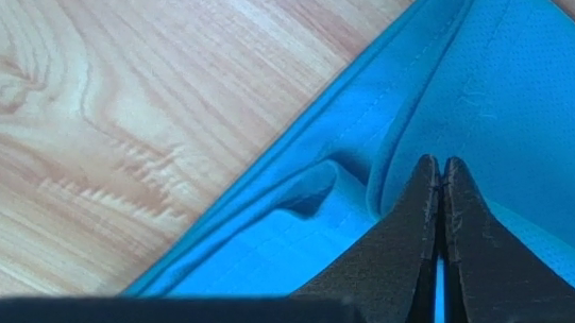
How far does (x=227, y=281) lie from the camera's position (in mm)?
254

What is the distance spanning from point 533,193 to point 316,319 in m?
0.203

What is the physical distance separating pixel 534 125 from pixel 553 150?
11mm

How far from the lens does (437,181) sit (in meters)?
0.127

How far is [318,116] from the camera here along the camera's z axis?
0.734 feet

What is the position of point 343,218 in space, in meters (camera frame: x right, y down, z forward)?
(0.019, 0.019, 0.232)

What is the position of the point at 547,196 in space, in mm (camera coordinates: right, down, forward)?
(86, 12, 220)

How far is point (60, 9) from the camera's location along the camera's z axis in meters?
0.223

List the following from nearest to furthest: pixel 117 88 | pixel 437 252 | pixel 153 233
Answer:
pixel 437 252
pixel 117 88
pixel 153 233

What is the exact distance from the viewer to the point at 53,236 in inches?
10.30

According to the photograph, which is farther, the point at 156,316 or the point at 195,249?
the point at 195,249

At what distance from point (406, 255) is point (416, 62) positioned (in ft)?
0.418

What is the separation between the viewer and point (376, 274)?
8.6cm

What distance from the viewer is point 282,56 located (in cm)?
21.9

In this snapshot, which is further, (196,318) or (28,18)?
(28,18)

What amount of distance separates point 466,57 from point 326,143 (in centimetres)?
5.3

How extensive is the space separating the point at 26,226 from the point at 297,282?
0.093 m

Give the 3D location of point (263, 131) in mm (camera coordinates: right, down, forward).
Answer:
(-7, -10, 231)

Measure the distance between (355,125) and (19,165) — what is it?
0.364 ft

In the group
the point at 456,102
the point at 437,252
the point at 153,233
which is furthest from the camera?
the point at 153,233

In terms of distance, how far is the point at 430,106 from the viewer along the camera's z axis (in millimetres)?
213

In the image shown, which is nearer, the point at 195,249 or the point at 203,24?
the point at 203,24

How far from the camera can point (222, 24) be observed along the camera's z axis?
217 millimetres
